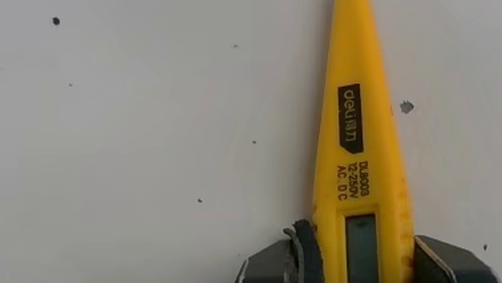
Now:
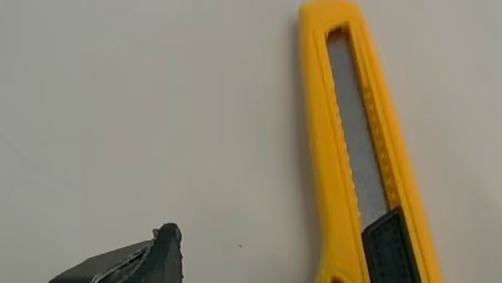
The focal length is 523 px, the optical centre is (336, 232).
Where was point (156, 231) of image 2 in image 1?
on the gripper
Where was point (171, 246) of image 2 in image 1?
on the gripper
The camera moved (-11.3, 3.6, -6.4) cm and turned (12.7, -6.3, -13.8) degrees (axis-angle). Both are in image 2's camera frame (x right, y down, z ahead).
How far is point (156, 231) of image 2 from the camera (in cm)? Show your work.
Same point in image 1: it moves with the camera, so can't triangulate
Estimated depth: about 9.7 cm
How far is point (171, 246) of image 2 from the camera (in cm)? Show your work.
Same point in image 1: it moves with the camera, so can't triangulate
Estimated depth: about 9.5 cm
